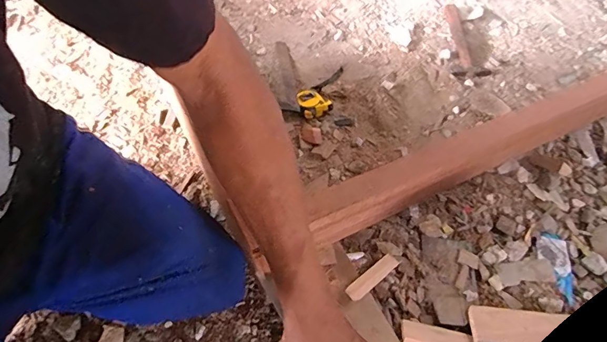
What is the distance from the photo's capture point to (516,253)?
70.3 cm

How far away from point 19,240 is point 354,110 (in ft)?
2.17

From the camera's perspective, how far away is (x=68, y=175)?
48.1 centimetres

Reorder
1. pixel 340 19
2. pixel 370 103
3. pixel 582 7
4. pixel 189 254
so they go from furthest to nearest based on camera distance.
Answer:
pixel 582 7 > pixel 340 19 > pixel 370 103 > pixel 189 254

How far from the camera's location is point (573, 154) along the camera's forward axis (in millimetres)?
846

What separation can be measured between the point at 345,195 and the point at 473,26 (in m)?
0.81

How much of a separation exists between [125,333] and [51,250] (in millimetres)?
207

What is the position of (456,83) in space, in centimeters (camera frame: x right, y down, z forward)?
(36.6, -21.0, 96.8)

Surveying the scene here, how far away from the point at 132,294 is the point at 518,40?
112.2cm

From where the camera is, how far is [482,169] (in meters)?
0.77

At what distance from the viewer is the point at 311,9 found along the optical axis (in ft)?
3.67

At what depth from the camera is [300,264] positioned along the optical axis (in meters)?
0.35

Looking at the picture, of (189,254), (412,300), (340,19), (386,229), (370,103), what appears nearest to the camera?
(189,254)

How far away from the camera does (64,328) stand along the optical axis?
59.5 centimetres

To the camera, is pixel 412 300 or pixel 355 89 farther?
pixel 355 89

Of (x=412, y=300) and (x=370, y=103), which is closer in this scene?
(x=412, y=300)

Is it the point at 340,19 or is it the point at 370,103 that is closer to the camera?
the point at 370,103

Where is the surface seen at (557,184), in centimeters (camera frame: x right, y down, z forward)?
(48.9, 2.6, 77.9)

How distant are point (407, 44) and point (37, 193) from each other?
89.5 centimetres

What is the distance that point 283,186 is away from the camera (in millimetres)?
347

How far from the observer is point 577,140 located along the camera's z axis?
0.87 meters

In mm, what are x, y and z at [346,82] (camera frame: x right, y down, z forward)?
(101, -206, 946)

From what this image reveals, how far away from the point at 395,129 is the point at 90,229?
623 mm
